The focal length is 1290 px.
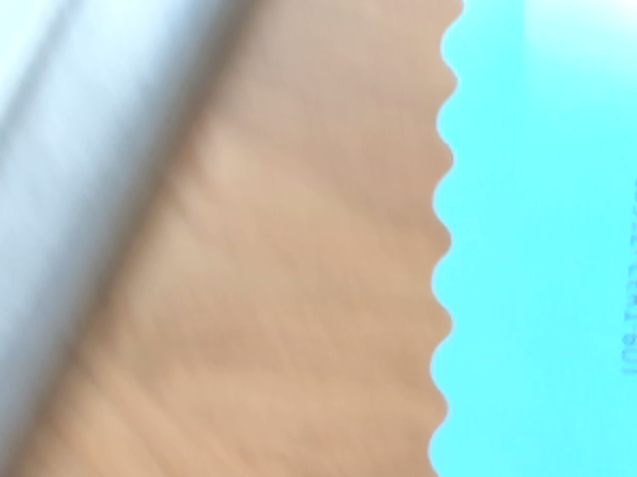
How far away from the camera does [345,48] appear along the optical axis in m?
0.25

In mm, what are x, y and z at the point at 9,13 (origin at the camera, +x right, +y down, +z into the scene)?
(-59, -43, 251)

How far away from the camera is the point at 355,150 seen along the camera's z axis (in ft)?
0.82

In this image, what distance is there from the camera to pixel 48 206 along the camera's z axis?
0.806ft

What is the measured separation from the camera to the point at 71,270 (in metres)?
0.25

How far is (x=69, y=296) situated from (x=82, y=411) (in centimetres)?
2.2

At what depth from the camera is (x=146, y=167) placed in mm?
249

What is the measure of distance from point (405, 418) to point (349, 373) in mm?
14

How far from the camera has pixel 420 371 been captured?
0.25 meters

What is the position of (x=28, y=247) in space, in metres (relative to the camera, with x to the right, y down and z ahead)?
(-0.055, 0.002, 0.245)

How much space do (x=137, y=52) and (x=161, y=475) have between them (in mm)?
81

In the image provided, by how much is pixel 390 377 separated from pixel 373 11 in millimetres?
71

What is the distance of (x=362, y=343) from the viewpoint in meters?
0.25

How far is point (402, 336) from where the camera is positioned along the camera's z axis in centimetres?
24.8

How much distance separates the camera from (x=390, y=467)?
0.811 feet

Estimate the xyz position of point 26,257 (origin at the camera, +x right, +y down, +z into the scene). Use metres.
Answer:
(-0.055, 0.004, 0.245)

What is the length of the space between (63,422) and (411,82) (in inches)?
3.69
